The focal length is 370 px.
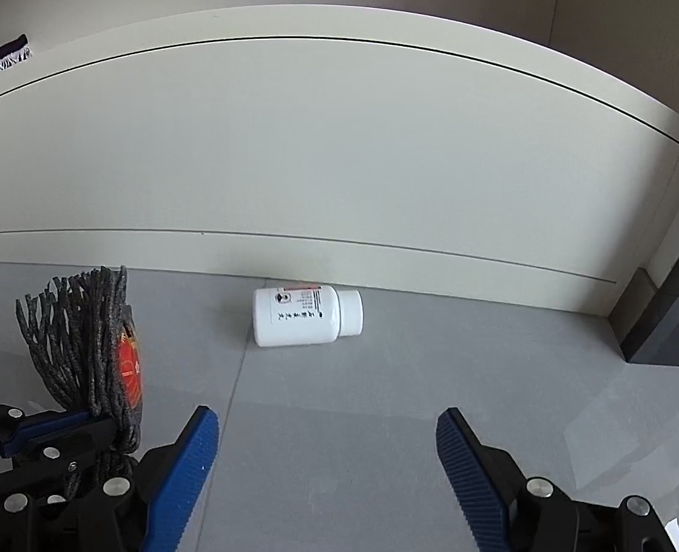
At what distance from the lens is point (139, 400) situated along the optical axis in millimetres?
155

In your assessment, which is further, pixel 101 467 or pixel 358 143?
pixel 358 143

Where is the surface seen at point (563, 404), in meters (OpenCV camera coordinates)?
(0.193, 0.103, 0.264)

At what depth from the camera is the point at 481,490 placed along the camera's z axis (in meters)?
0.075

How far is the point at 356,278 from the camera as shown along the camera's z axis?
1.136 feet

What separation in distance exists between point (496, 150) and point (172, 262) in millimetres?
308

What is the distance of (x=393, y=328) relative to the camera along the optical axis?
0.317 meters

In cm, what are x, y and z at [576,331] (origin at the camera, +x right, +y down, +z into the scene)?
(24.9, 5.1, 33.3)

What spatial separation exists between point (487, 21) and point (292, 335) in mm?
543

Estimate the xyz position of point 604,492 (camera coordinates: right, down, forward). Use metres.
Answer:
(0.210, 0.159, 0.199)

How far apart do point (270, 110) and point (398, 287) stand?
19.6 centimetres

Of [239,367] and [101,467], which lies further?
[239,367]

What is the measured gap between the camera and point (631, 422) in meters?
0.248

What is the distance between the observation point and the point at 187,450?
0.281 feet

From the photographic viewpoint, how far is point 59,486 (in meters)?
0.089

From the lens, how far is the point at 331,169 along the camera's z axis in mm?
279

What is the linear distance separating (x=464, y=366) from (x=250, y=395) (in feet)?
0.564

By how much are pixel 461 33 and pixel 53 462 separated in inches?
12.46

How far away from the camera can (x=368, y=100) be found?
242 mm

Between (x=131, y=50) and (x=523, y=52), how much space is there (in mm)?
281
